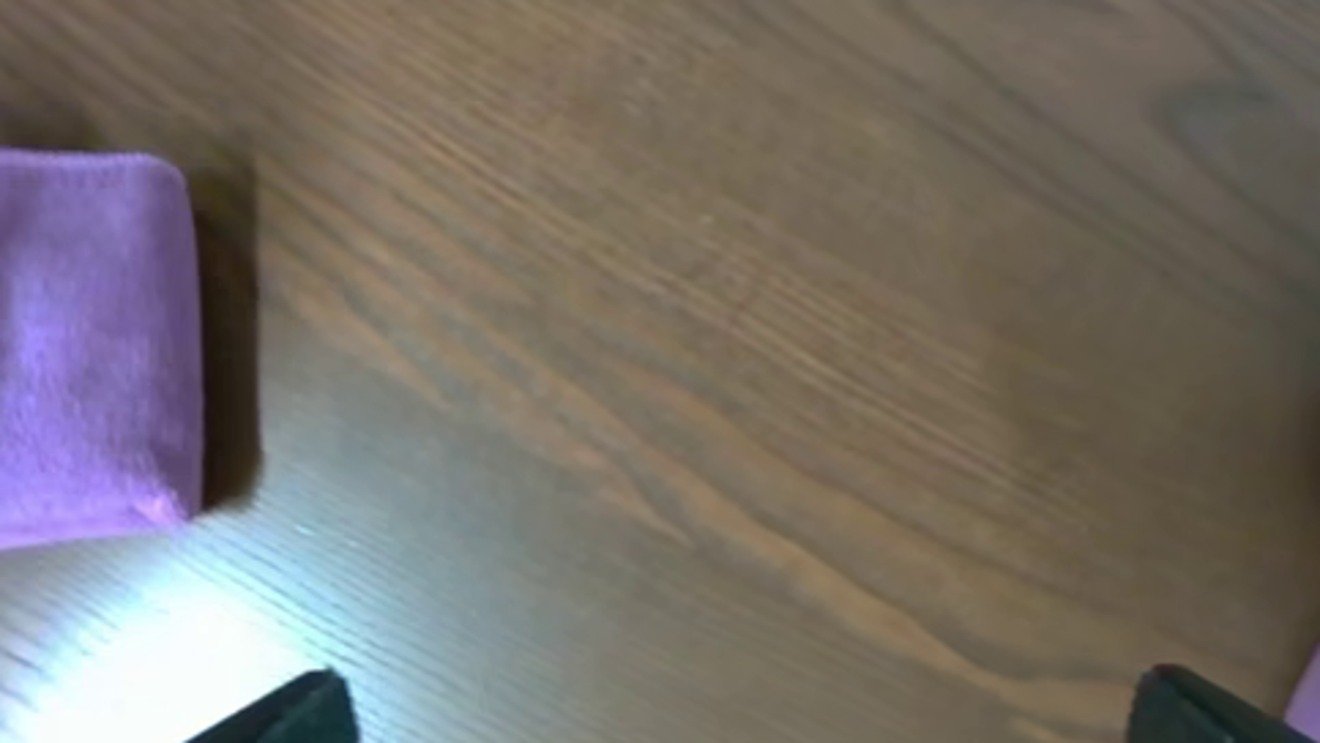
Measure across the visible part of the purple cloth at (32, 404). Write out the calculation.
Actual size: about 13.3 cm
Endpoints: (32, 154), (32, 542)
Size in pixels = 542 - 154 = 388 px
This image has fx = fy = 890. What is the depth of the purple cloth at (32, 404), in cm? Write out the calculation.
Distance = focal length * actual size / size in pixels = 890 * 13.3 / 388 = 30.5 cm
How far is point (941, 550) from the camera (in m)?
0.346
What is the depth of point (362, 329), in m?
0.340
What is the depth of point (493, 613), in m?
0.332
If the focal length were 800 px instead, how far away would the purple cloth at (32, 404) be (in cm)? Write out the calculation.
Distance = focal length * actual size / size in pixels = 800 * 13.3 / 388 = 27.4 cm
